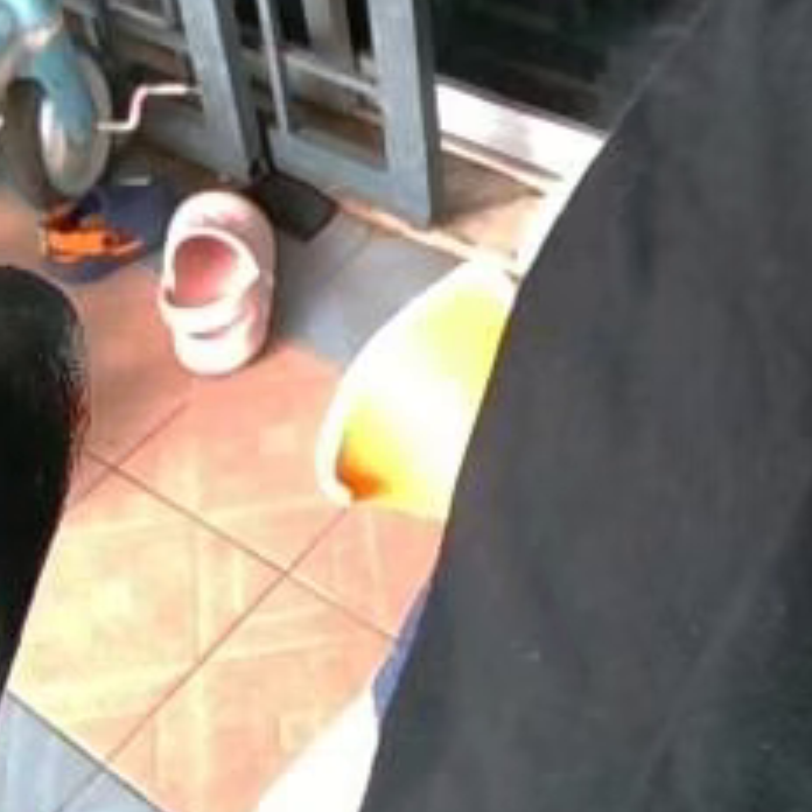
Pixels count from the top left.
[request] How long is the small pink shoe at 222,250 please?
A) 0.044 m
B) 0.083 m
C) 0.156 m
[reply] C
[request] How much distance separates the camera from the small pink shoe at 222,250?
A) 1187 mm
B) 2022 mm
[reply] A
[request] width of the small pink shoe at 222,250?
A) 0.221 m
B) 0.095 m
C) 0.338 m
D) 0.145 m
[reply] B
